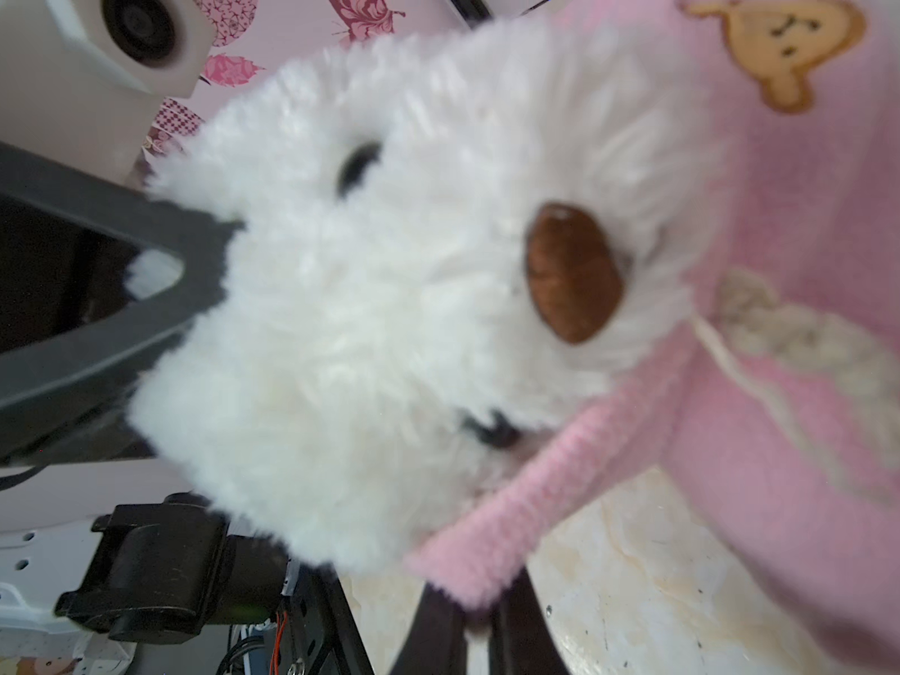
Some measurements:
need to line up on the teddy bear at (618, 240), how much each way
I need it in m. right 0.021m, then up 0.073m
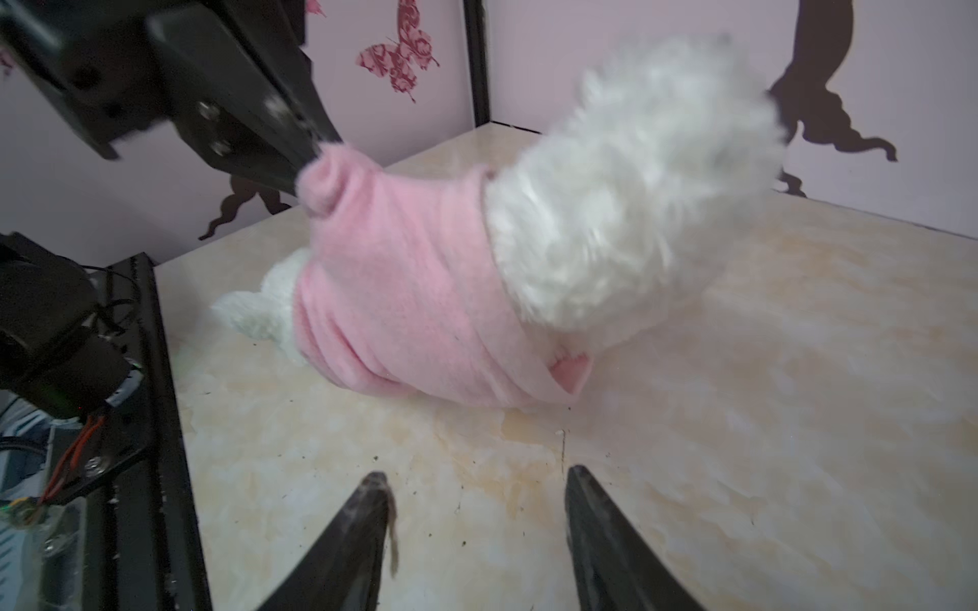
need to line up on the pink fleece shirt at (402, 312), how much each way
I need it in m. left 0.028m, then up 0.016m
